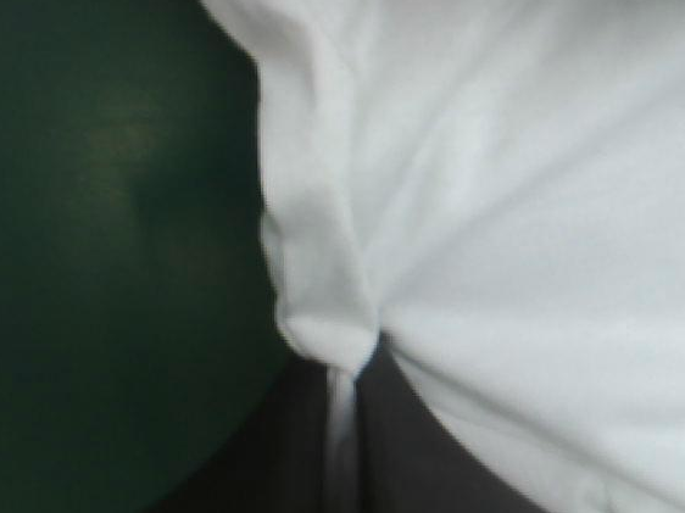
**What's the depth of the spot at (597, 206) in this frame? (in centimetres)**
11.6 centimetres.

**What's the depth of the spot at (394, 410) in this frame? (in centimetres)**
8.8 centimetres.

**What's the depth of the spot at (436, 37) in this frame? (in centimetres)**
10.5 centimetres.

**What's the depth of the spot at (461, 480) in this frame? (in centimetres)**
7.1 centimetres.

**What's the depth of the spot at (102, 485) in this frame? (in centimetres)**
15.3 centimetres.

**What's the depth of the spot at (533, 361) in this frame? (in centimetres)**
12.4 centimetres.

